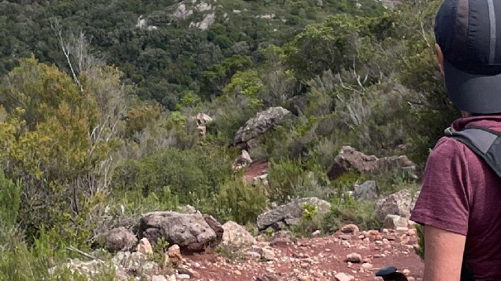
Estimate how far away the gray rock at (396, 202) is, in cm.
814.8
